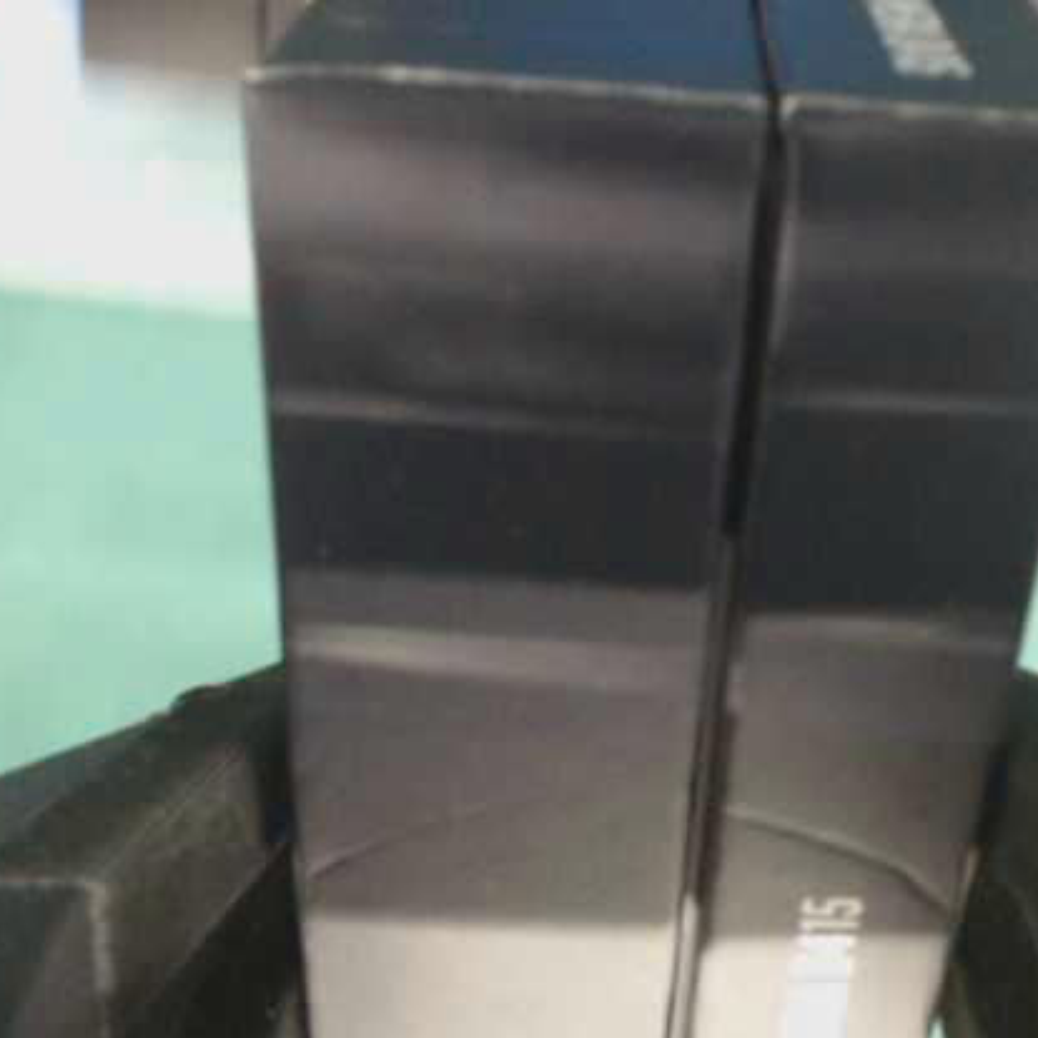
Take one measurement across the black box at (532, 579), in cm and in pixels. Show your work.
Physical span ≈ 2.8 cm
Opposite edges: (284, 579), (715, 579)
Span in the image = 715 − 284 = 431 px
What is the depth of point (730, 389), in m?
0.098
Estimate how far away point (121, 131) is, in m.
0.385
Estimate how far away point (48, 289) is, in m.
0.412
